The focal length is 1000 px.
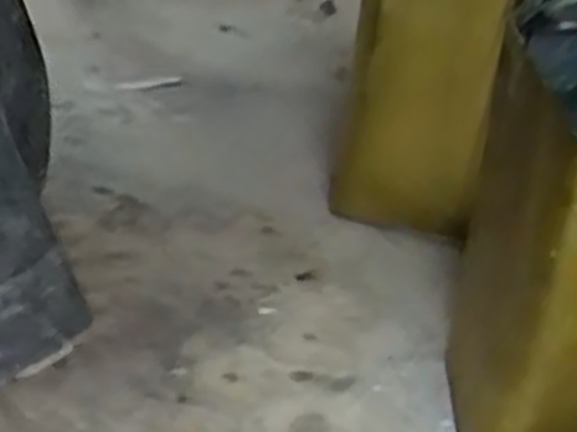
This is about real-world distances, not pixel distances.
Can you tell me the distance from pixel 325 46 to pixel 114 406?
0.645 m

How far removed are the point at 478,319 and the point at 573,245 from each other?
5.57 inches

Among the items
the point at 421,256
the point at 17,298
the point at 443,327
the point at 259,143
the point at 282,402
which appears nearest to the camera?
the point at 17,298

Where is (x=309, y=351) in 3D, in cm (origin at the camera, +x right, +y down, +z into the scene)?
(1.5, 9.5, 70.1)

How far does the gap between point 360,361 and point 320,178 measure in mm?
233

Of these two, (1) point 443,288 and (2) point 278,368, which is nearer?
(2) point 278,368

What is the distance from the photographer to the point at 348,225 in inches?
33.03

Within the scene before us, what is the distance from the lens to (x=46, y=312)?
205mm

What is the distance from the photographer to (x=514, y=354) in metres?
0.529

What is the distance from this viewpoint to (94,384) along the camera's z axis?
2.120 ft

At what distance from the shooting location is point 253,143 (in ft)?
3.291

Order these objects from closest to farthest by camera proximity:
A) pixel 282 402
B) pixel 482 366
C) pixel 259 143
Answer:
pixel 482 366
pixel 282 402
pixel 259 143

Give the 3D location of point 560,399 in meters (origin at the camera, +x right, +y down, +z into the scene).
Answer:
(0.142, 0.096, 0.514)

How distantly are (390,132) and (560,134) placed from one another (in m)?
0.424

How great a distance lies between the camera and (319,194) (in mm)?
873

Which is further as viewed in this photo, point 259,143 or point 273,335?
point 259,143

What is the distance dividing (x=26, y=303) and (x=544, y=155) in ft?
1.103

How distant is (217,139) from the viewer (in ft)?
3.408

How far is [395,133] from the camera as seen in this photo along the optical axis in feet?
2.885

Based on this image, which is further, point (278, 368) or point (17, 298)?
point (278, 368)

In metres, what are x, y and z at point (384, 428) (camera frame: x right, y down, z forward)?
(0.062, 0.137, 0.641)

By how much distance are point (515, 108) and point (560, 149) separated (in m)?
0.066

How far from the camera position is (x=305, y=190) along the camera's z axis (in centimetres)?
88.5
